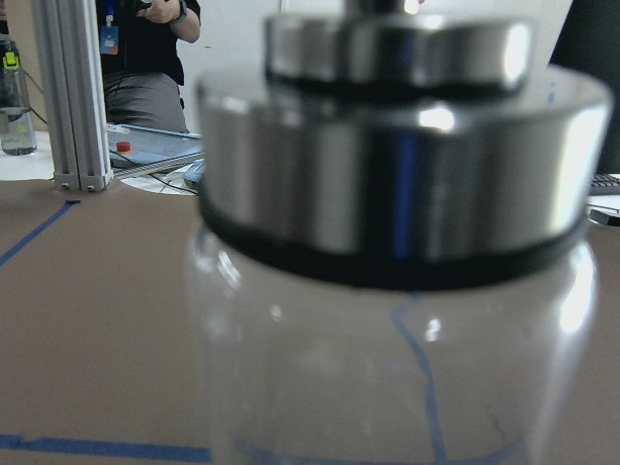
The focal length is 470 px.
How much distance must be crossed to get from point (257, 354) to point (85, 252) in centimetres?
28.6

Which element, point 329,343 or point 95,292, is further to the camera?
point 95,292

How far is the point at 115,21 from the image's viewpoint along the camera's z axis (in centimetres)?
145.6

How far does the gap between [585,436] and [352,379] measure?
178 millimetres

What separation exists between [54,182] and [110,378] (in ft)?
1.298

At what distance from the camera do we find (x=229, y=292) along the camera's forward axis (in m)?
0.326

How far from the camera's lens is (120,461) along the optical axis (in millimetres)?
273

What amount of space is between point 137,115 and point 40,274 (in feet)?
3.481

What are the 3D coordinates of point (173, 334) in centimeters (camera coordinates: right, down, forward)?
(-11.1, 8.2, 37.9)

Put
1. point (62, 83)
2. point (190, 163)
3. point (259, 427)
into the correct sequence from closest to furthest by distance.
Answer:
1. point (259, 427)
2. point (62, 83)
3. point (190, 163)

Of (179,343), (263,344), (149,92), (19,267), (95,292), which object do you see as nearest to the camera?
(263,344)

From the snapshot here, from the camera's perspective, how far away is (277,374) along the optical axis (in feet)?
0.889

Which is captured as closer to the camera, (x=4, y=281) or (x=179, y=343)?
(x=179, y=343)

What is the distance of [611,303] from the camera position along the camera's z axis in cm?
47.2

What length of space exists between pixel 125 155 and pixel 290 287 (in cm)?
78.1

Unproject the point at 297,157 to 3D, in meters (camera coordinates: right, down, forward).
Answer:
(-0.008, -0.052, 0.323)

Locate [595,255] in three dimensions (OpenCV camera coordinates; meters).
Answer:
(0.347, 0.028, 0.569)

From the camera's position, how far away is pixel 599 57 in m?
0.661

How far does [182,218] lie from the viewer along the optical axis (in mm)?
569

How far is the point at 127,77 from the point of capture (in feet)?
4.840

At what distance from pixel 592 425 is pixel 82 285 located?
42.7 cm

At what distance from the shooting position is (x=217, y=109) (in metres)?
0.353

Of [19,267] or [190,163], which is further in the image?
[190,163]
